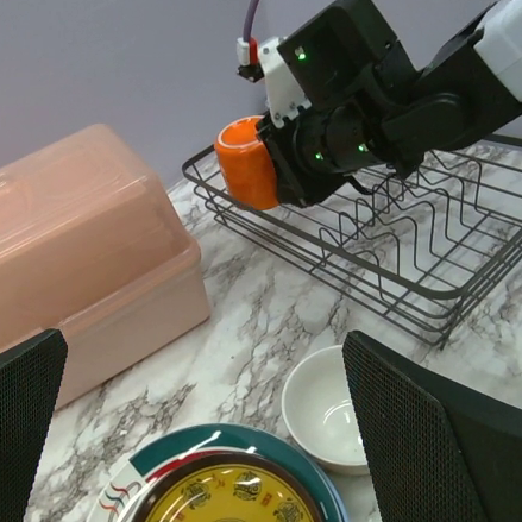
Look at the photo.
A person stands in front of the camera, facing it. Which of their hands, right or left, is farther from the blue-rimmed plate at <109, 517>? left
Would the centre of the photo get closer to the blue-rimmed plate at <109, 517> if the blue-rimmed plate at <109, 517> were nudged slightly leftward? no
